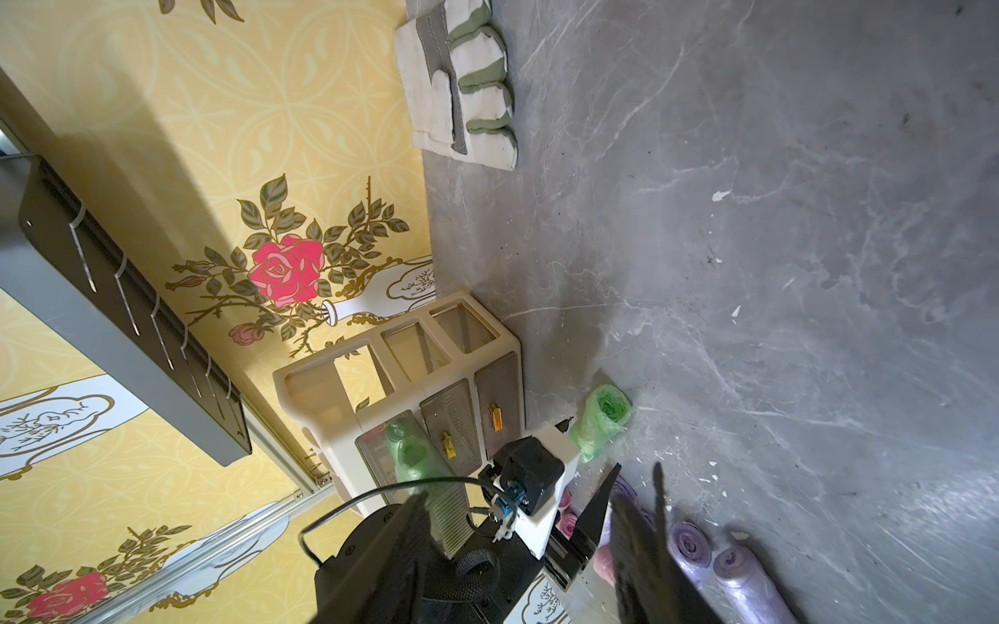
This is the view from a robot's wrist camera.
Along the hand's own axes, what displacement gets it to the lilac roll near [757, 603], in centimeters? Reply in plain English. Answer: Approximately 17.9 centimeters to the right, 20.3 centimeters down and 7.9 centimeters forward.
Operator check: the green roll near [605, 417] left or right of TCP? Reply in plain English. Answer: From what I can see, right.
What's the approach-axis offset to the green roll near [605, 417] from the fingertips, in centimeters? Reply in plain English. Answer: 18.6 centimeters more.
